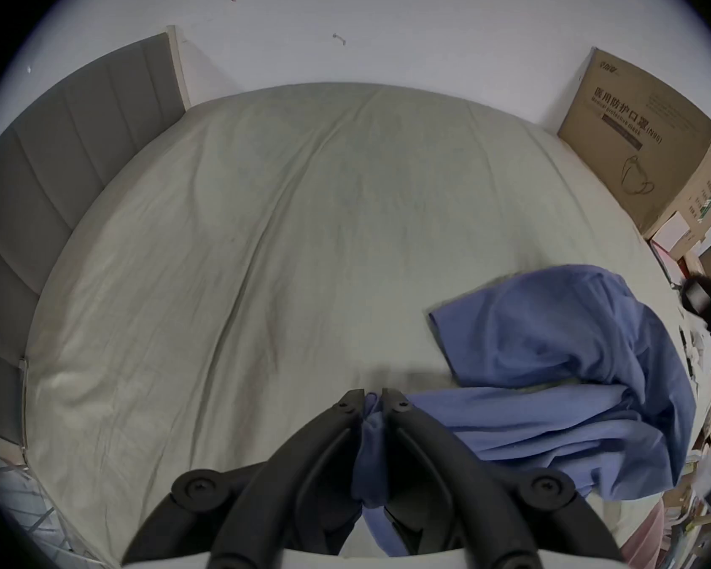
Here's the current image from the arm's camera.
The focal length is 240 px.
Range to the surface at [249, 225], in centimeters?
24.1 cm

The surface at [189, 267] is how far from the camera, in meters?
0.213 m

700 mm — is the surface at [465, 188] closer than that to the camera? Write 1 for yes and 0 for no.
1

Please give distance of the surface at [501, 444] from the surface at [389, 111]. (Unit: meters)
0.596 m

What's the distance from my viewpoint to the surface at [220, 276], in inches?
8.2 in

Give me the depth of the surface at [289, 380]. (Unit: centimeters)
16.3 cm

